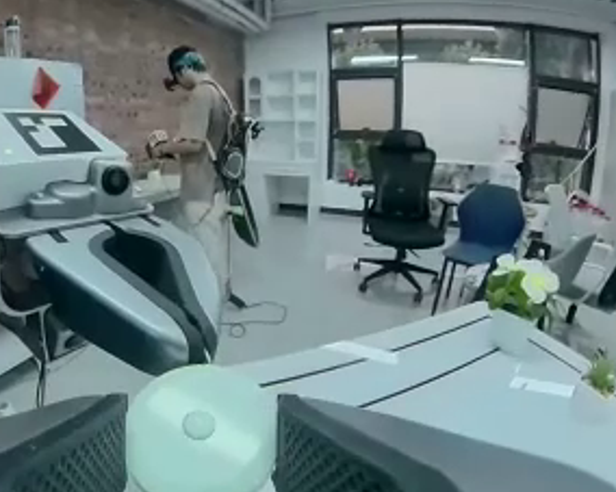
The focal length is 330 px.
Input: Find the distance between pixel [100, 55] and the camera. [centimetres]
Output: 194.7 cm
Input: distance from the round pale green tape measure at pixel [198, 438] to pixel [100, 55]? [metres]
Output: 2.840 m
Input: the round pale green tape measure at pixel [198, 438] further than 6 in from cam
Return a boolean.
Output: false
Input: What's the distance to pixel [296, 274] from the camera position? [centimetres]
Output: 272.7 cm
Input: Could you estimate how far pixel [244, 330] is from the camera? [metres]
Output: 1.930 m
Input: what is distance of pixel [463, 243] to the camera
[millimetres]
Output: 2296 mm
